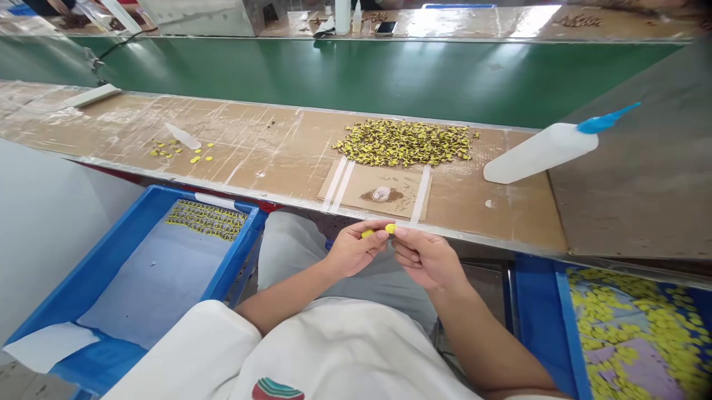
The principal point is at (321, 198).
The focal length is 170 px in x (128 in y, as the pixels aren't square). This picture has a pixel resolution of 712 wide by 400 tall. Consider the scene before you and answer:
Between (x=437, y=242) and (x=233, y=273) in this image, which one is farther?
(x=233, y=273)

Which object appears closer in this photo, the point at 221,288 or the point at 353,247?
the point at 353,247

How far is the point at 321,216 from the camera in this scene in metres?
1.075

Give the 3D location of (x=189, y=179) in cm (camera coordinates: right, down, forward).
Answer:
(-36.5, -7.1, 48.0)

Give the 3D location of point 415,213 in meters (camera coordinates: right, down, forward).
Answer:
(0.202, 0.042, 0.377)

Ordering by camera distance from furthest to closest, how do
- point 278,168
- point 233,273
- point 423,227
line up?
point 233,273
point 278,168
point 423,227

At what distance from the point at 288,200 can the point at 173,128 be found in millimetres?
400

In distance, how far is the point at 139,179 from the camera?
1.524m

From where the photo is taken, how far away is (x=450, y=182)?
407mm

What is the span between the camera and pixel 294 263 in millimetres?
448

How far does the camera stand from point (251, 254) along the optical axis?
0.597 m

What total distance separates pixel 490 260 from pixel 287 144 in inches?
39.99

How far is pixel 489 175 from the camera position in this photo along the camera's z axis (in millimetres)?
384

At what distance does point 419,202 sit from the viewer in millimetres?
388

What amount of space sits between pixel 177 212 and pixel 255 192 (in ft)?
1.583

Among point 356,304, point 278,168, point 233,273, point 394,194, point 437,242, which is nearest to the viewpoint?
point 437,242

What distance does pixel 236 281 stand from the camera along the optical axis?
578 mm

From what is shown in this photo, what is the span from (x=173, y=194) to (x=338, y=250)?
0.749 metres

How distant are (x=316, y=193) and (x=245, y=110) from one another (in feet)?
1.565

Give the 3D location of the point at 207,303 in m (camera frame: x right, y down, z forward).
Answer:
(-0.172, 0.209, 0.261)

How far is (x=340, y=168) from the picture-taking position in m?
0.444

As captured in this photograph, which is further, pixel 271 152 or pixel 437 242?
pixel 271 152

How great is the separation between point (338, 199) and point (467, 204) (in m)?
0.281
